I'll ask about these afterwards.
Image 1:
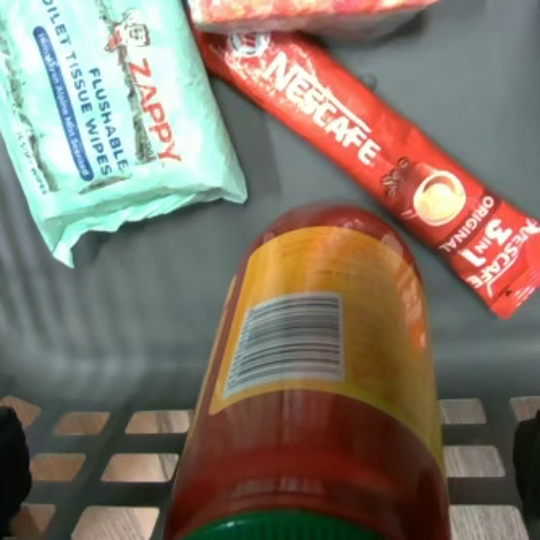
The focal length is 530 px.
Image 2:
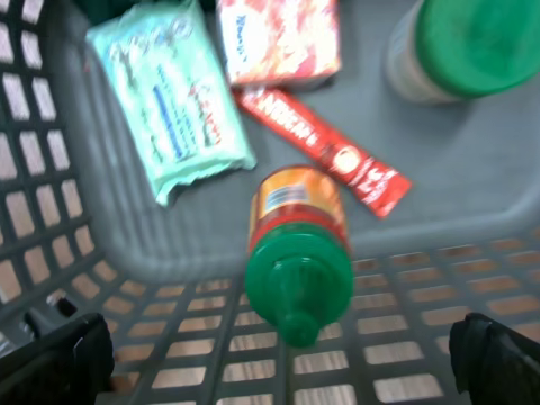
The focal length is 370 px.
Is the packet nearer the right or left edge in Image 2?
Left

